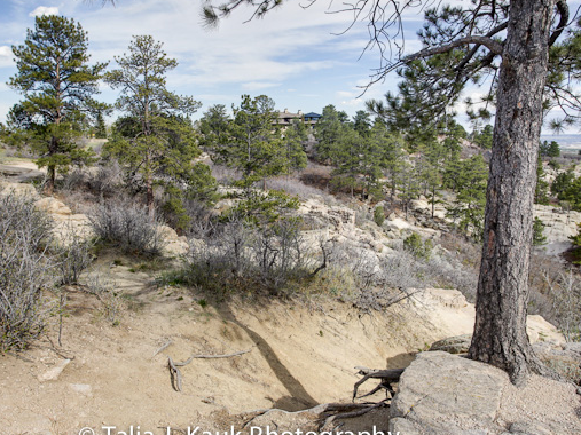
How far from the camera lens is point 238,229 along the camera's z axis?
6.93m

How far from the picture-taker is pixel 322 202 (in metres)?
25.6

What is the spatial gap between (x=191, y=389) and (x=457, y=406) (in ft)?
8.33

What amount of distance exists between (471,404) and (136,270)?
227 inches

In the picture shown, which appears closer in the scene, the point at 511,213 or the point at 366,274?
the point at 511,213

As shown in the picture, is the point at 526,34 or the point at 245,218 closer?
the point at 526,34

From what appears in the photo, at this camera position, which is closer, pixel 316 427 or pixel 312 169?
pixel 316 427

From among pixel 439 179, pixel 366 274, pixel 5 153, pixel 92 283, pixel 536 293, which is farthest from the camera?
pixel 439 179

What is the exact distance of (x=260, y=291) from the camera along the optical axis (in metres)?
6.56

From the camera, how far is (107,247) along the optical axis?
7.68m

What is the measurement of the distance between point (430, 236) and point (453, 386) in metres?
28.1

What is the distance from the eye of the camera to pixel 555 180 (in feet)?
174

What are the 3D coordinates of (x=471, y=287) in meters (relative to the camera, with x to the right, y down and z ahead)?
(5.59, 2.19, 12.17)

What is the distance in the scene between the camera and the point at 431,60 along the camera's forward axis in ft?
17.4

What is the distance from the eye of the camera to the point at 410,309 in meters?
7.96

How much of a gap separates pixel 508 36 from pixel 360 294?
5.01 meters

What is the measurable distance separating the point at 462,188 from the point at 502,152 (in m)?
35.1

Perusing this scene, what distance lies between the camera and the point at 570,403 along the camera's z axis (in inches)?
120

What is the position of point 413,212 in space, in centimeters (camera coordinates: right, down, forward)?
(1243, -53, 3957)

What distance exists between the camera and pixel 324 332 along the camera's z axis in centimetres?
633

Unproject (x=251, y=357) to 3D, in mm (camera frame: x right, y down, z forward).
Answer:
(-530, 1866, 5020)

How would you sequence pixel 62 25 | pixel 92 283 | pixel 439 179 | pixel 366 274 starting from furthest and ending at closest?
pixel 439 179, pixel 62 25, pixel 366 274, pixel 92 283

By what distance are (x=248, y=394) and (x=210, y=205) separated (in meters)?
13.8
